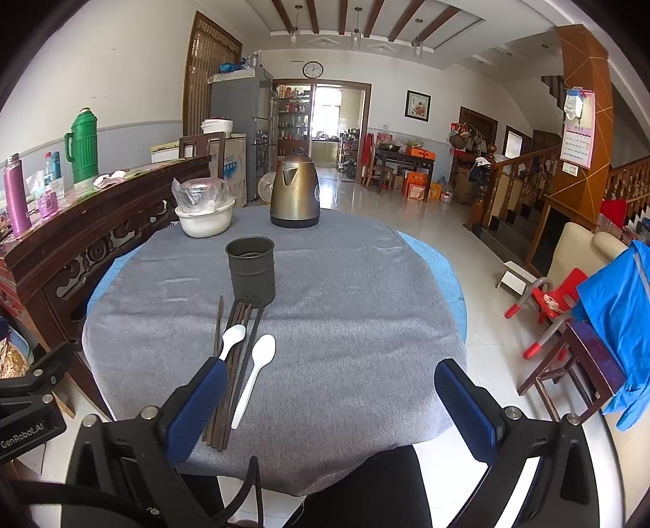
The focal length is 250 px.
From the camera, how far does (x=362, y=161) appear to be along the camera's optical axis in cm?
402.7

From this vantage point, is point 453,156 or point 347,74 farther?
point 453,156

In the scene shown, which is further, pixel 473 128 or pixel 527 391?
pixel 473 128

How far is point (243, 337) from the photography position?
1.078ft

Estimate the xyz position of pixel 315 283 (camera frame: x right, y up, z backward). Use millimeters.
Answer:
(-26, 4, -459)

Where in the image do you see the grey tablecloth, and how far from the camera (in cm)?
[345, 325], 37.3 cm

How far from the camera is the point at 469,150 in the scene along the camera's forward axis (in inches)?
145.86

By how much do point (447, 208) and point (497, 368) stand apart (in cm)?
313.6

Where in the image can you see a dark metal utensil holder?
(251, 266)

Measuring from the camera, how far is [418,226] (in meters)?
2.556

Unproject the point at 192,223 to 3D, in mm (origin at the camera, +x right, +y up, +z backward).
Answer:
(-370, 168, -587)

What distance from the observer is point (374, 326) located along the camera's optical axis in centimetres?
37.2

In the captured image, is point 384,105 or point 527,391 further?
point 384,105

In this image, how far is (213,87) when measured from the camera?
207.4 centimetres

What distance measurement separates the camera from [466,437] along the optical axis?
0.241 feet

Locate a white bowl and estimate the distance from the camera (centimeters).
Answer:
(205, 219), 59.6 centimeters

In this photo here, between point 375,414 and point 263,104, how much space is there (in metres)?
3.524

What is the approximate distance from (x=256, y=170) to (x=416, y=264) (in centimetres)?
282.3

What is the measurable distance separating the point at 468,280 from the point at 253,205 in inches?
94.13

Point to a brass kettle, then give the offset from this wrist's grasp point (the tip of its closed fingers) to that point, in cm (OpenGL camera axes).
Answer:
(295, 195), offset (-9.8, 28.8, -53.2)

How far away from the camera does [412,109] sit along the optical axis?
3.469 metres
